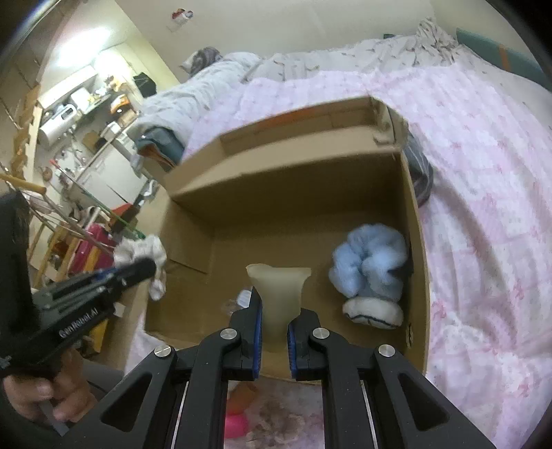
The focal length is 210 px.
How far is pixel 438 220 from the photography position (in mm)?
220

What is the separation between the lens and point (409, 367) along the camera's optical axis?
0.052 meters

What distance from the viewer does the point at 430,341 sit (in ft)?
0.530

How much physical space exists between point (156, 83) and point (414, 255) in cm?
376.5

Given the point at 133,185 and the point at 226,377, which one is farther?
the point at 133,185

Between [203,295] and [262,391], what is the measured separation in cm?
16.8

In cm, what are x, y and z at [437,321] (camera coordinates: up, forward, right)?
(-8.9, 16.8, 17.8)

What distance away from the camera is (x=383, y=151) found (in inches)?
6.12

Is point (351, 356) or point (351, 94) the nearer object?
point (351, 356)

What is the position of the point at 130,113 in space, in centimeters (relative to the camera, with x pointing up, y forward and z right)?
(177.8, 208.3, -203.4)

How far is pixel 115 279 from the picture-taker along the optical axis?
0.124 metres

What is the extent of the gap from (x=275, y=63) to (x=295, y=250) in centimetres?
95.6

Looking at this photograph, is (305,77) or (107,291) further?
(305,77)

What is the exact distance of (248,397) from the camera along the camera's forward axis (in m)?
0.196

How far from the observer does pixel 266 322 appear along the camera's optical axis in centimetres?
9.5

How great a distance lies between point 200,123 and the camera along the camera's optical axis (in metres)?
0.557

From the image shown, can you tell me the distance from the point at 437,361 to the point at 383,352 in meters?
0.161

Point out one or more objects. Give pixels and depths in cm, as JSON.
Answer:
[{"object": "dark garment", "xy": [419, 173], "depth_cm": 20.3}, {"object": "fluffy blue sock", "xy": [370, 263], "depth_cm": 17.2}, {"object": "open cardboard box", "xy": [419, 263], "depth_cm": 12.9}]
